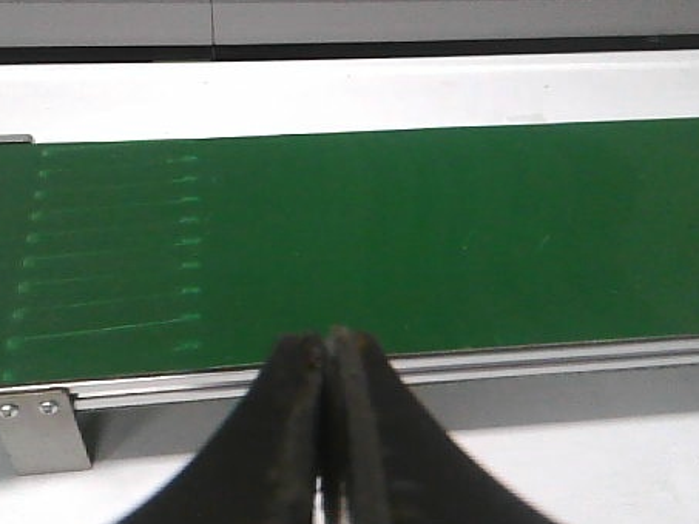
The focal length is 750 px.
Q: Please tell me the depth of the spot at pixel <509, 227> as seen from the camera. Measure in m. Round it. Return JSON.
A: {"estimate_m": 0.39}
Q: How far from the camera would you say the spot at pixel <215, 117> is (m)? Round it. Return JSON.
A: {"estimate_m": 0.53}
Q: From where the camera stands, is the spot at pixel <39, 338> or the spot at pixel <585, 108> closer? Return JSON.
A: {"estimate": "spot at pixel <39, 338>"}
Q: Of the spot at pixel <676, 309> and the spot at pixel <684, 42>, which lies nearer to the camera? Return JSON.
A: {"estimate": "spot at pixel <676, 309>"}
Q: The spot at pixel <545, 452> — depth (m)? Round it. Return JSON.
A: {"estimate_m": 0.39}
